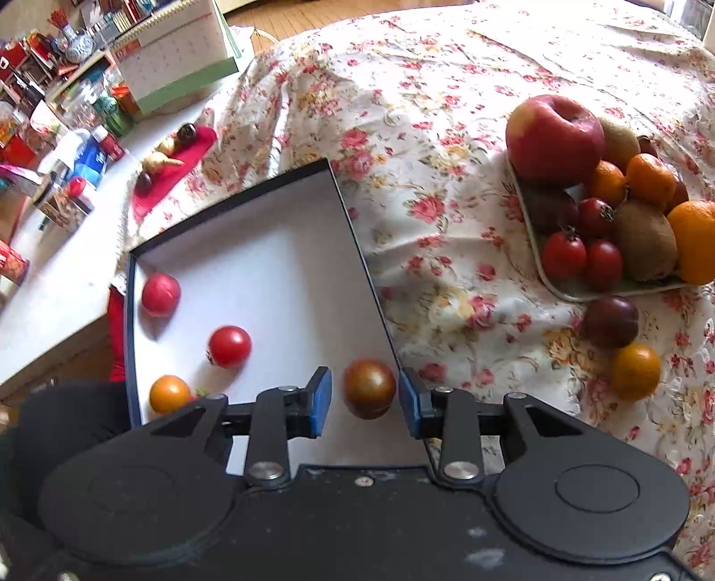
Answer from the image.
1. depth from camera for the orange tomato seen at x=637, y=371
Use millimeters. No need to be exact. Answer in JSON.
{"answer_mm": 151}
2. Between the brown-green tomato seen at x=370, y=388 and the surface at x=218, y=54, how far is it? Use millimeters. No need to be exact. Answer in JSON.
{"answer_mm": 682}
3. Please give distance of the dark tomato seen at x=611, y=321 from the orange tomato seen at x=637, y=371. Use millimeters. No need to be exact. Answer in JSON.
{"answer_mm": 37}
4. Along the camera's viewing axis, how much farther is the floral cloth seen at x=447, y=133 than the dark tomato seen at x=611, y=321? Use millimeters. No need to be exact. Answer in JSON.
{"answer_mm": 84}
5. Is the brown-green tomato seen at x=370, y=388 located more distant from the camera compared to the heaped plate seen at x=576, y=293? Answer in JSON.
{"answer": false}
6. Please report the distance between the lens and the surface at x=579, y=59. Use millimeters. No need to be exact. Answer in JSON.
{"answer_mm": 310}
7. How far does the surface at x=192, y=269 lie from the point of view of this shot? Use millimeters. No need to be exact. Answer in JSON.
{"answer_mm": 283}
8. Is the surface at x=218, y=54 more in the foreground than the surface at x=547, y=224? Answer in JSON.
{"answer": false}
